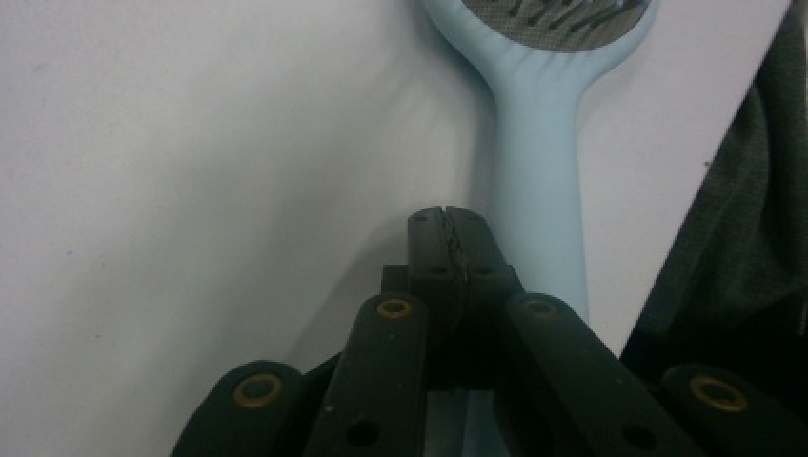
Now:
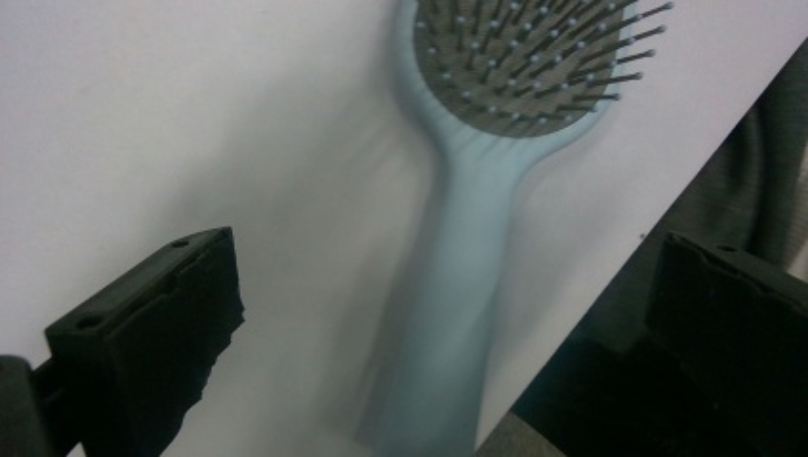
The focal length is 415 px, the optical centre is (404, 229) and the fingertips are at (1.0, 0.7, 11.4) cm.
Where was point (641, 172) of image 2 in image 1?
[691, 95]
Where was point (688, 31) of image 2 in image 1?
out of view
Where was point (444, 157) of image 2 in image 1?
[491, 89]
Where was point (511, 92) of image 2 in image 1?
[558, 2]
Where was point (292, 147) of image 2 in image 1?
[308, 108]
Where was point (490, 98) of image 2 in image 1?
[537, 8]
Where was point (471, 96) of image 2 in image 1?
[516, 7]
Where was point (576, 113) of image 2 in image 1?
[636, 12]
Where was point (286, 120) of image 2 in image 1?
[298, 80]
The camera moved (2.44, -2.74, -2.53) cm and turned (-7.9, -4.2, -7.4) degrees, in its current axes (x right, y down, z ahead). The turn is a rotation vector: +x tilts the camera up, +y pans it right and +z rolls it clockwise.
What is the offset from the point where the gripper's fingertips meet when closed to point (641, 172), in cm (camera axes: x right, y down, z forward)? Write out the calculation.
In image 1: (691, 95)
Lens distortion: small
Corrected for the turn = (691, 95) rotated by (7.9, 4.2, 7.4) degrees = (776, 64)
Parallax in x = 776 − 641 = 135 px
Pixels from centre = 776 − 404 = 372 px
Depth = (focal length × move right − pixels from centre × move ahead) / parallax = (415 × 2.44 − 372 × (-2.53)) / 135 = (1012.6 − (-941.16)) / 135 = 1953.76 / 135 = 14.5 cm
Right of the camera = (x − centre x) × depth / focal length = (641 − 404) × 14.5 / 415 = 8.3 cm
Down from the camera = (y − centre y) × depth / focal length = (172 − 229) × 14.5 / 415 = -2.0 cm
From the fingertips = (right, down, depth) − fingertips = (8.3, -2.0, 14.5) − (1.0, 0.7, 11.4) = (7.3, -2.7, 3.1) cm
Between the fingers? no
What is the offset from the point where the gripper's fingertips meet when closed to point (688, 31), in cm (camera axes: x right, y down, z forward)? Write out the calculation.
In image 1: out of view, so can't triangulate
Depth ≈ 14.5 cm
Right of the camera ≈ 10.1 cm
Down from the camera ≈ -7.0 cm
From the fingertips = (right, down, depth) − fingertips = (10.1, -7.0, 14.5) − (1.0, 0.7, 11.4) = (9.1, -7.7, 3.1) cm
Between the fingers? no
